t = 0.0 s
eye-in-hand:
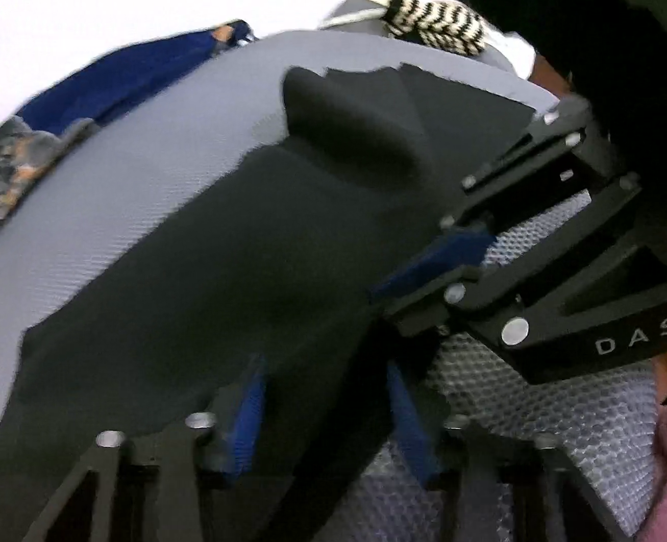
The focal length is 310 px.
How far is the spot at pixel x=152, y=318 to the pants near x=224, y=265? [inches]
2.2 inches
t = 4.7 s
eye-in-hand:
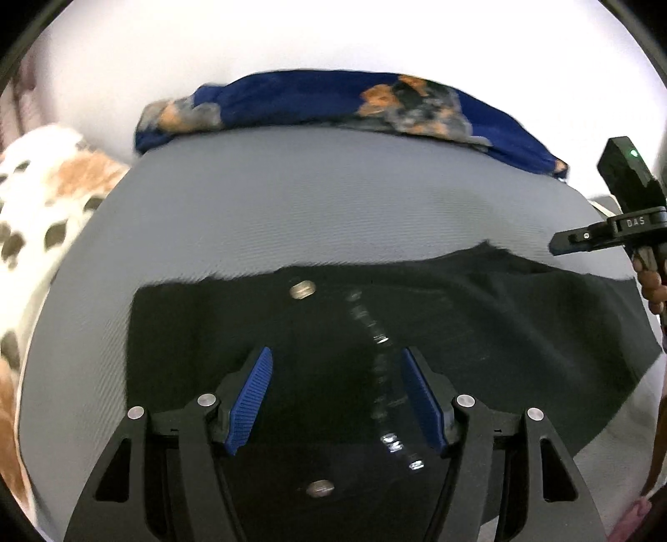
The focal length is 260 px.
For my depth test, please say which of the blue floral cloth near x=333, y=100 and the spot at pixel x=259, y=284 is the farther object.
The blue floral cloth near x=333, y=100
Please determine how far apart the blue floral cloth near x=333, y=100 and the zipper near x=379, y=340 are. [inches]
15.5 inches
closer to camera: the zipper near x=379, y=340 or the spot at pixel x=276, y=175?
The zipper near x=379, y=340
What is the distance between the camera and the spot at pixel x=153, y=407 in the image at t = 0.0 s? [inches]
5.6 inches
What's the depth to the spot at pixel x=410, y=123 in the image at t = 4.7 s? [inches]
15.4 inches
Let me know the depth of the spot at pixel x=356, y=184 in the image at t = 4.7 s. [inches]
11.5 inches
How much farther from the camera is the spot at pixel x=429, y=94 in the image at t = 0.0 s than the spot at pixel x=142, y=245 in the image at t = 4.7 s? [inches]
4.7 inches
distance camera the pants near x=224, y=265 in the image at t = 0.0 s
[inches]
7.3 inches
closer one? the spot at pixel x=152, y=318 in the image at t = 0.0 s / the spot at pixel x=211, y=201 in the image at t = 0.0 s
The spot at pixel x=152, y=318 in the image at t = 0.0 s
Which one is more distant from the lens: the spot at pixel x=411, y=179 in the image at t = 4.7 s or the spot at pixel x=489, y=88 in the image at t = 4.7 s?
The spot at pixel x=489, y=88 in the image at t = 4.7 s
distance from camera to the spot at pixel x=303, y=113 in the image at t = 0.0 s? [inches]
9.5 inches
